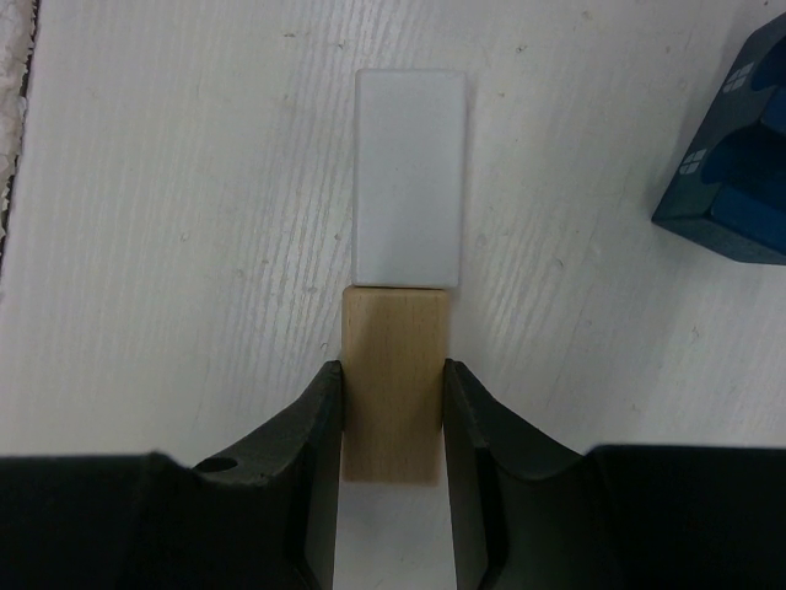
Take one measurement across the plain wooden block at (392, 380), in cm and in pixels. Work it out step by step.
True size: about 5.6 cm
Endpoints: (389, 483), (396, 289)
Apparent size = sqrt((396 - 389)^2 + (483 - 289)^2) = 194 px
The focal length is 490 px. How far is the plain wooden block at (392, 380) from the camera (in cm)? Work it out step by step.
Distance = focal length * true size / apparent size = 490 * 5.6 / 194 = 14.1 cm
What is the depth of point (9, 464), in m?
0.034
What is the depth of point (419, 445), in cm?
13.6
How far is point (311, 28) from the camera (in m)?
0.137
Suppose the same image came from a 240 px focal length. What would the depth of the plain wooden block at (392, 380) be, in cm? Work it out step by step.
Distance = focal length * true size / apparent size = 240 * 5.6 / 194 = 6.9 cm
